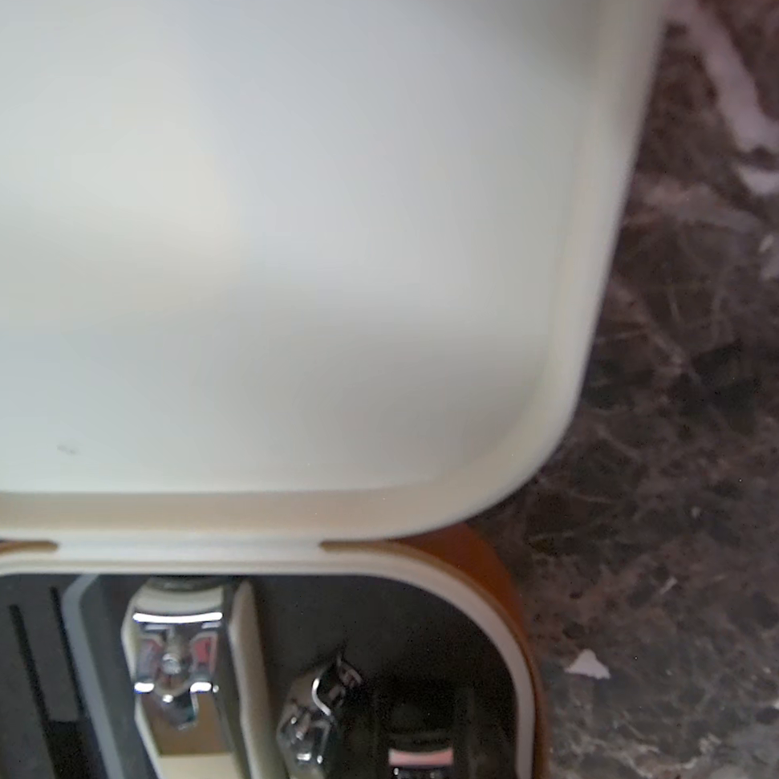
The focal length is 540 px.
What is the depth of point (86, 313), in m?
0.063
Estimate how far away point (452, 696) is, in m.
0.090
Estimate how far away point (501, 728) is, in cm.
8.5
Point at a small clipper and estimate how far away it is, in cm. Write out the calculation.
Location: (192, 630)
Edges: (145, 745), (267, 723)
Apparent size = sqrt((267 - 145)**2 + (745 - 723)**2) = 124 px
Real size ~ 2.0 cm
Depth = focal length * real size / apparent size = 540 * 2.0 / 124 = 8.7 cm
